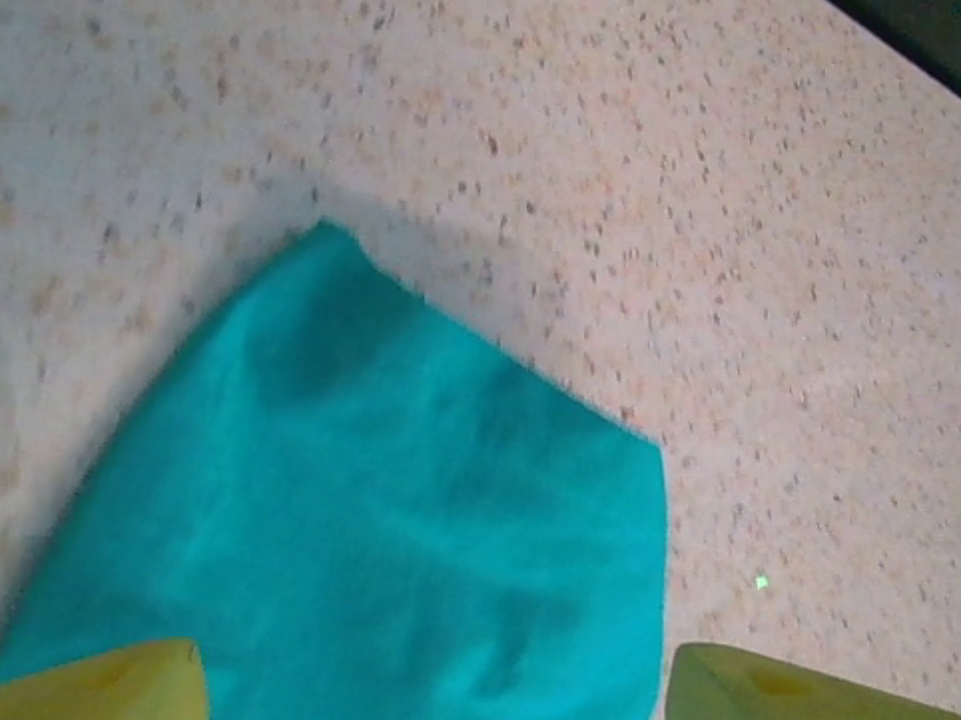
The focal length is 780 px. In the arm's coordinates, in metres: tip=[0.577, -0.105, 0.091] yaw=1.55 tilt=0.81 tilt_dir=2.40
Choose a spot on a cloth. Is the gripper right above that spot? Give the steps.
Cloth: at (399, 541)
Going straight down, the gripper lands at: (235, 604)
Error right in the picture ≈ 0.033 m
Error up in the picture ≈ 0.011 m
Picture right, in the arm's axes = (cos(yaw), sin(yaw)) = (cos(1.55), sin(1.55)) = (0.021, 1.000)
Picture up, in the arm's axes = (-sin(yaw), cos(yaw)) = (-1.000, 0.021)
Move = error right × picture right + error up × picture up = 0.033 × (0.021, 1.000) + 0.011 × (-1.000, 0.021) = (-0.010, 0.033) m
Goal = tip + move = (0.577, -0.105) + (-0.010, 0.033) = (0.567, -0.072) m
Distance to move = √((-0.010)² + 0.033²) = 0.034 m
Lined up (within 0.02 m)? 0.034 ≥ 0.02, so no
